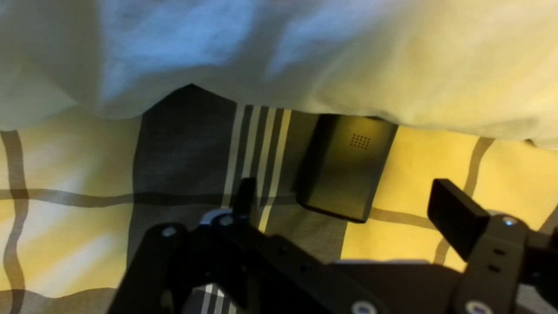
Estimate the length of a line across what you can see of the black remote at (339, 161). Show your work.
Real size ~ 5.1 cm
Edge pixels: (307, 151), (380, 175)
Size in the image = sqrt((380 - 307)**2 + (175 - 151)**2) = 77 px
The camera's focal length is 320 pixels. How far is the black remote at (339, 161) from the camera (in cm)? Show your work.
Depth = focal length * real size / size in the image = 320 * 5.1 / 77 = 21.2 cm
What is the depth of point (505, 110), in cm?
15.3
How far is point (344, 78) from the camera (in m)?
0.136
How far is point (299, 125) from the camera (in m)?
0.213
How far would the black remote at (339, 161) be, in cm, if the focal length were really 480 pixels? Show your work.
Depth = focal length * real size / size in the image = 480 * 5.1 / 77 = 31.8 cm
